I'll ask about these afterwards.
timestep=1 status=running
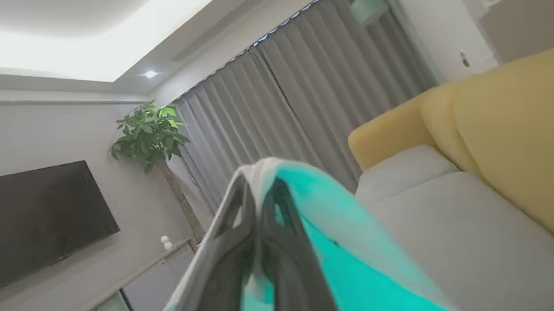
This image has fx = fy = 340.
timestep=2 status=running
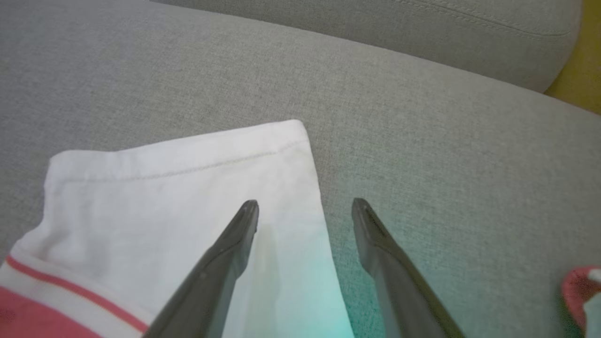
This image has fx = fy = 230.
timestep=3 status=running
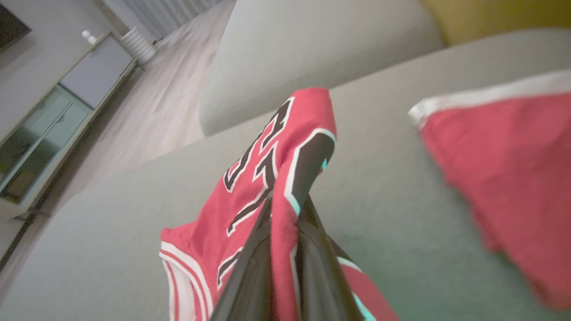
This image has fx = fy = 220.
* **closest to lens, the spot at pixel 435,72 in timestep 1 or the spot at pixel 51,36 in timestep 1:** The spot at pixel 51,36 in timestep 1
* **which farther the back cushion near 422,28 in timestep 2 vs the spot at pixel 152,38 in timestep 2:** The back cushion near 422,28 in timestep 2
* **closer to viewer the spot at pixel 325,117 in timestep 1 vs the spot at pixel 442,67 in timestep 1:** The spot at pixel 442,67 in timestep 1
